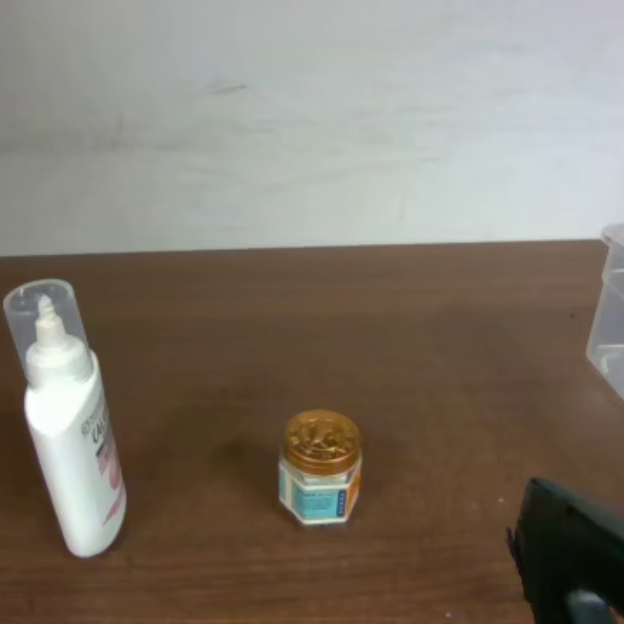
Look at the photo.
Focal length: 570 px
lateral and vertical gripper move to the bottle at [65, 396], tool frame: 7.9 cm left; 6.5 cm down
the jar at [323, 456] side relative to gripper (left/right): right
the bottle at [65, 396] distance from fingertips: 16.4 cm
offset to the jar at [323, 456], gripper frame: 3.6 cm right; 11.5 cm down; 14.9 cm forward
